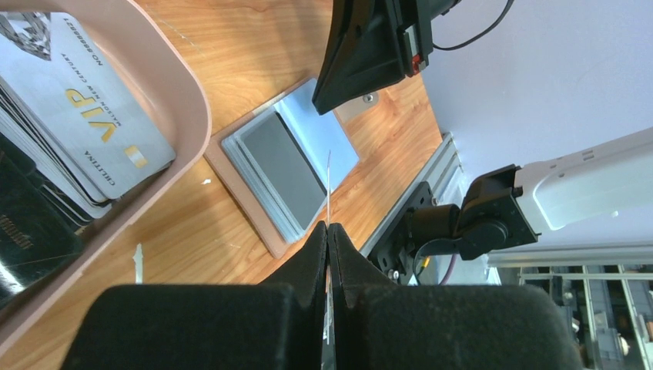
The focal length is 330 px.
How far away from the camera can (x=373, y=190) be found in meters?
0.397

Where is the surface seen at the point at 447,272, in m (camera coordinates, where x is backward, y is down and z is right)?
(-0.502, 0.127, 0.175)

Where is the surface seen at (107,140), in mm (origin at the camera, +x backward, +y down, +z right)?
(-158, -23, -108)

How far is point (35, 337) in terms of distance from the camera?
14.6 centimetres

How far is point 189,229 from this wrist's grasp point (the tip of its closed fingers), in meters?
0.109

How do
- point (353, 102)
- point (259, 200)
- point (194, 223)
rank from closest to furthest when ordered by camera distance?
point (194, 223) < point (259, 200) < point (353, 102)

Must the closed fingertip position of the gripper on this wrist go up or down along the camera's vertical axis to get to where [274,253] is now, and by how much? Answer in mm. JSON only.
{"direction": "down", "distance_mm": 32}

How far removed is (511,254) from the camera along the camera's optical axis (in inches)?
27.86

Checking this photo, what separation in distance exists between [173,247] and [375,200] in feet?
0.803

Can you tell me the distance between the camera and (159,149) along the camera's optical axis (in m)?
0.183

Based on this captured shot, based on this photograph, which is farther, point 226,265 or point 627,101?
point 627,101

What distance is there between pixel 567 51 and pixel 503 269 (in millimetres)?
529

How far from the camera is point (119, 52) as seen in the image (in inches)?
7.24

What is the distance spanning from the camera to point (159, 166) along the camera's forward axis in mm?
179

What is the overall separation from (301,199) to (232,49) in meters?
0.130

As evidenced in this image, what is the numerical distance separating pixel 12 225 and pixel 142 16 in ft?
0.363

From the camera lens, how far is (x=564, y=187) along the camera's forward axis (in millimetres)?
302

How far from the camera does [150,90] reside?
0.199 metres

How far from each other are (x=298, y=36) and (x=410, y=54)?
12.8 cm

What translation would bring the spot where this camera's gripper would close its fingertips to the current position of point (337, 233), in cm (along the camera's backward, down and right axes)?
(2.1, -0.1, 0.3)

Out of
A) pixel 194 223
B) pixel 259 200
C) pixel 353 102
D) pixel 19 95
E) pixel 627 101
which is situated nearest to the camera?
pixel 19 95

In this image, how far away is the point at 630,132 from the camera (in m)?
0.532

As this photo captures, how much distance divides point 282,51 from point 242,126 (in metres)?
0.101

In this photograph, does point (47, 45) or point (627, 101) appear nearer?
point (47, 45)

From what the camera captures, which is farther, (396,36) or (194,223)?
(396,36)

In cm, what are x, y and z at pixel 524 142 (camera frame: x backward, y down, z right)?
(-61.8, -8.5, 35.9)

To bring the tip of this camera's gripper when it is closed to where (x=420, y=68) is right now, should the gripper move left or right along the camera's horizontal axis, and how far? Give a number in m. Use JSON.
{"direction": "right", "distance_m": 0.074}
